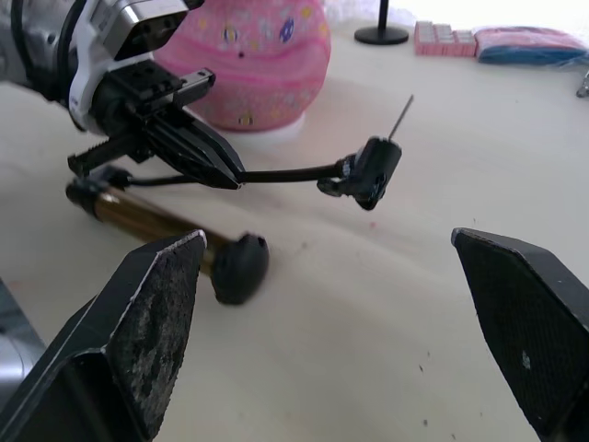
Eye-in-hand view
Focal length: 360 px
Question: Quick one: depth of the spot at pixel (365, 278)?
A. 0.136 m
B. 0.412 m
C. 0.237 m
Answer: C. 0.237 m

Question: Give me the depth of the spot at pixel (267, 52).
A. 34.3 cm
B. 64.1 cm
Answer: A. 34.3 cm

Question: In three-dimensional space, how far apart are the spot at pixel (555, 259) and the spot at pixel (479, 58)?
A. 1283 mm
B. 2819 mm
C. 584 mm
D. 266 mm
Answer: C. 584 mm

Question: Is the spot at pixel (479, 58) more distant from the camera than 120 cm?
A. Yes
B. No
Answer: B. No

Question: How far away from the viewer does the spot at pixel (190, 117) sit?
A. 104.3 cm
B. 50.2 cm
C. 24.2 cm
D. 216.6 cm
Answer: C. 24.2 cm

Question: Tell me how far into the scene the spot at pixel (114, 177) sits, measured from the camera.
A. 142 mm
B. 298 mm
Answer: B. 298 mm

